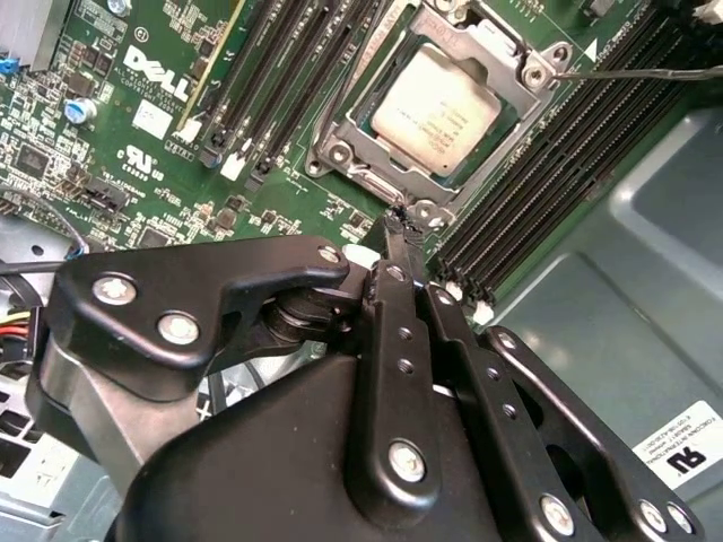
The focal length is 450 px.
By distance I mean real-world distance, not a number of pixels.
Question: Work out how far the spot at pixel (x=343, y=270) is from the spot at pixel (x=464, y=112).
Answer: 10.2 cm

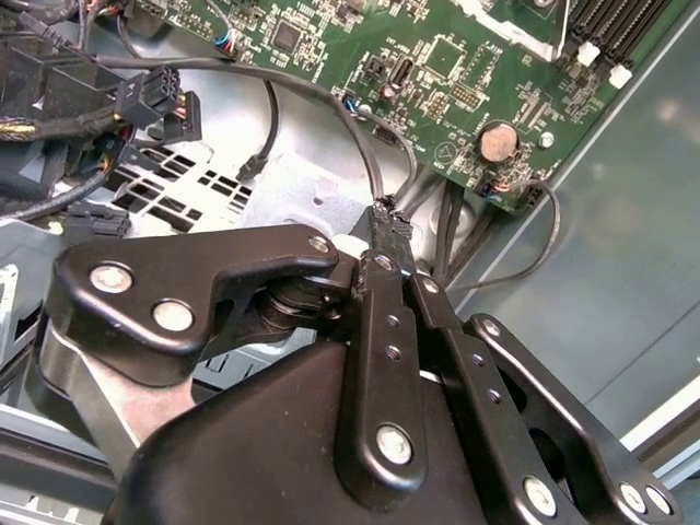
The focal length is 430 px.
Question: Work out how far the spot at pixel (x=248, y=359) is from the spot at pixel (x=24, y=358).
Answer: 9.4 cm

